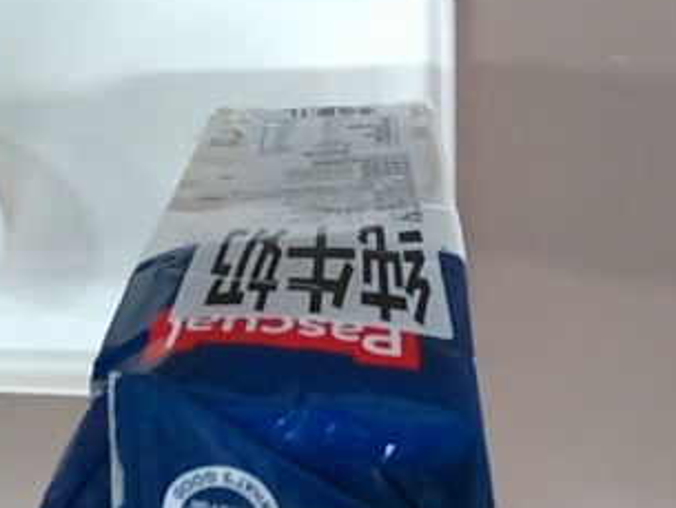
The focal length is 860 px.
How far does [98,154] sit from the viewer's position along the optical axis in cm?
37.4

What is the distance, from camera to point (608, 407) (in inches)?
16.27

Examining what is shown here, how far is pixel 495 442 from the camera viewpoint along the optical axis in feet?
1.42

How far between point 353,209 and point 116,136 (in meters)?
0.21

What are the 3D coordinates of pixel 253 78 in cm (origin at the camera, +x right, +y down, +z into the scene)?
(-3.4, -7.0, 34.6)

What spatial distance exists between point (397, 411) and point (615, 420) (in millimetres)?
326

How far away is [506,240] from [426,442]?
26.2 centimetres

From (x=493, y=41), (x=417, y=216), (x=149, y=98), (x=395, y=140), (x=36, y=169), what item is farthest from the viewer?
(x=36, y=169)

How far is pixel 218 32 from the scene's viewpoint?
1.110 ft

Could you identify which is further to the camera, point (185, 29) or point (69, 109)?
point (69, 109)

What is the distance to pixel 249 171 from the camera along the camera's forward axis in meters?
0.22

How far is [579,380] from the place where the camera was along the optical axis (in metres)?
0.41

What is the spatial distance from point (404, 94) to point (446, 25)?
0.105 ft

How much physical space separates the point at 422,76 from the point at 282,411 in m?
0.24

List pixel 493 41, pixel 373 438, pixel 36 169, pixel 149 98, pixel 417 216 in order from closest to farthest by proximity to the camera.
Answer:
1. pixel 373 438
2. pixel 417 216
3. pixel 493 41
4. pixel 149 98
5. pixel 36 169

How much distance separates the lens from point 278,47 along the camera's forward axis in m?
0.34

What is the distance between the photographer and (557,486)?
1.456 feet

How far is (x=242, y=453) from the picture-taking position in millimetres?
117

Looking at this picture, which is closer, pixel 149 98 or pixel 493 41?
pixel 493 41

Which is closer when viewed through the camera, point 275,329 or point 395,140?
point 275,329

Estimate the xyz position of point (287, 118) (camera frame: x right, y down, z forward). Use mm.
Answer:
(-16, -43, 272)

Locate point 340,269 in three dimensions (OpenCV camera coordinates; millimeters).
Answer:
(0, 3, 159)

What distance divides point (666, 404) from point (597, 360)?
0.140 ft
